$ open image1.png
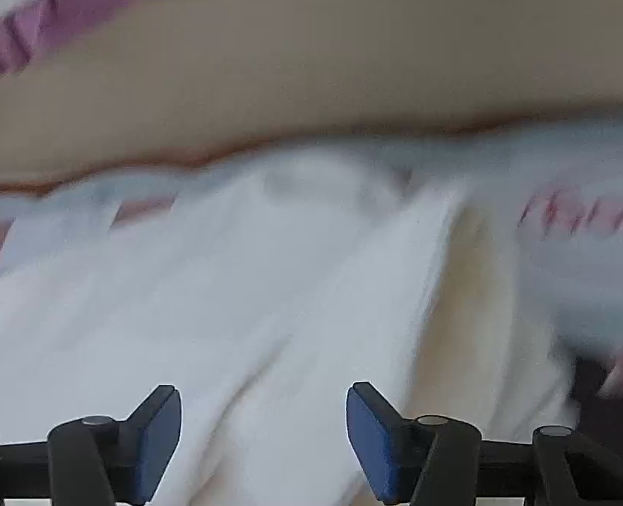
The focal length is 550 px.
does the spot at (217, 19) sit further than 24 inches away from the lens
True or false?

false

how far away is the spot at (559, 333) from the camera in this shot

The spot at (559, 333) sits about 10.5 inches away.

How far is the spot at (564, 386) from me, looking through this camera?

Maybe 9.9 inches.

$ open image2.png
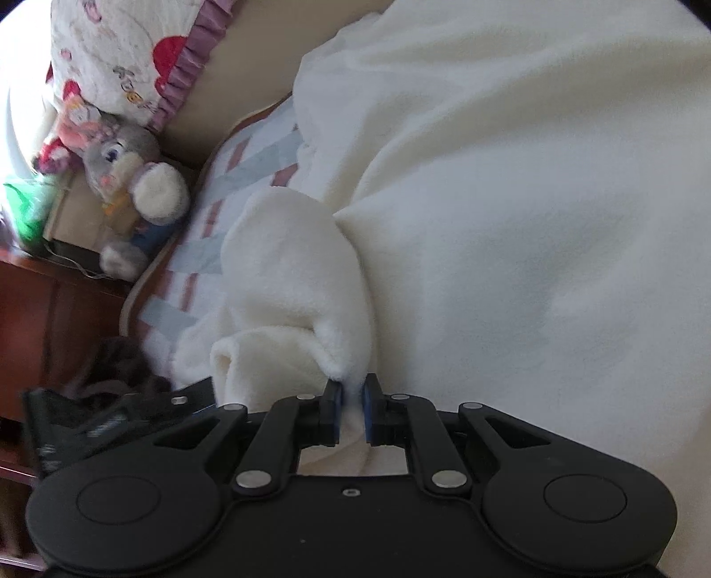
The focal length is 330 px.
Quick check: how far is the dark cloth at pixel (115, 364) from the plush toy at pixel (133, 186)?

14.6 inches or so.

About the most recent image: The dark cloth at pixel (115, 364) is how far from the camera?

20.1 inches, roughly.

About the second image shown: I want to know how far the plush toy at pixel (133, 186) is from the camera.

The plush toy at pixel (133, 186) sits about 22.6 inches away.

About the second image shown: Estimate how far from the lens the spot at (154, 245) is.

I'd say 25.9 inches.

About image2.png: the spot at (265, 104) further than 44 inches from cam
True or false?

false

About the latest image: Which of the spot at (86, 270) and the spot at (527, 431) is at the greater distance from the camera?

That's the spot at (86, 270).

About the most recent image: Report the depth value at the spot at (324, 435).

Roughly 3.6 inches.

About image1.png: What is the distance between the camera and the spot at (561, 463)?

3.1 inches, roughly.

